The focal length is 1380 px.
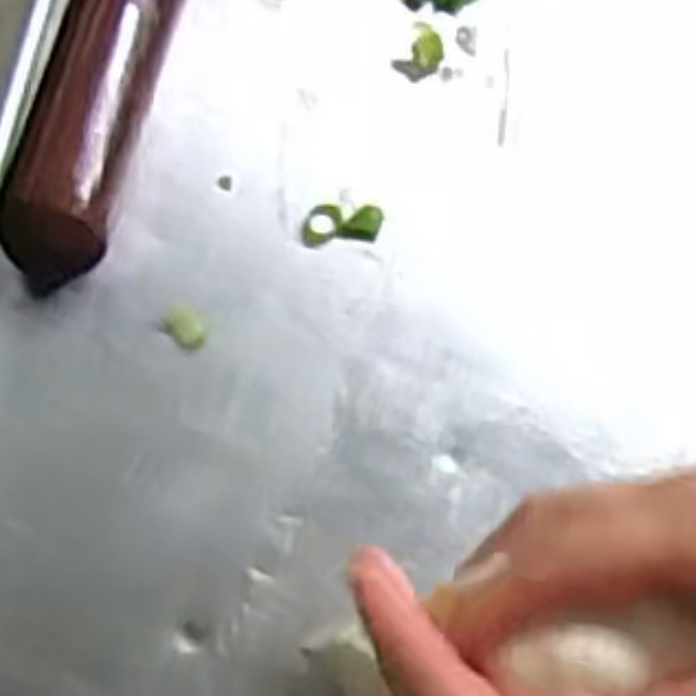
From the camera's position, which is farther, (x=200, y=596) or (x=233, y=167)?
(x=233, y=167)

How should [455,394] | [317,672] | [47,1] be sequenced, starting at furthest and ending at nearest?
[47,1] → [455,394] → [317,672]

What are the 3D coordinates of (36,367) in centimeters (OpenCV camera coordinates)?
(-10.5, 0.7, 46.8)

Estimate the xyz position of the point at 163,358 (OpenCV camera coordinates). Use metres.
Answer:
(-0.063, 0.004, 0.474)

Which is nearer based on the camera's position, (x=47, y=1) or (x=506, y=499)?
(x=506, y=499)

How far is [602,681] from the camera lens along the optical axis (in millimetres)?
358

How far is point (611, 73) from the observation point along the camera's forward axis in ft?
1.85

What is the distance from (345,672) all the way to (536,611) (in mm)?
91

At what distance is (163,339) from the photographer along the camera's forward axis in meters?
0.48

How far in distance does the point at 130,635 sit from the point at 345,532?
77mm

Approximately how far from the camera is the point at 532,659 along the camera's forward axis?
359mm

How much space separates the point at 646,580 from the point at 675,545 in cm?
1.2

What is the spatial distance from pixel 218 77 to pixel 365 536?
0.615ft

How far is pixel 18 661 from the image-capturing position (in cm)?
43.1

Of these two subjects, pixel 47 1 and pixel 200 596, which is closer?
pixel 200 596

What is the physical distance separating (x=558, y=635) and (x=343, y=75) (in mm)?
259

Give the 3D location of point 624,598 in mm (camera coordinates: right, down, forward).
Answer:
(72, 65, 356)

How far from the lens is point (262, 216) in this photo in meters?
0.51

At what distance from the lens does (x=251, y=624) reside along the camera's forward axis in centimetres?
43.7

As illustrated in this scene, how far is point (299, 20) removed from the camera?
1.780ft

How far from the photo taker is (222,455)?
0.46 meters

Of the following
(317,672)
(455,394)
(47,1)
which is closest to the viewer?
(317,672)

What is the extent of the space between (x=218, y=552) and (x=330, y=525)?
38 millimetres
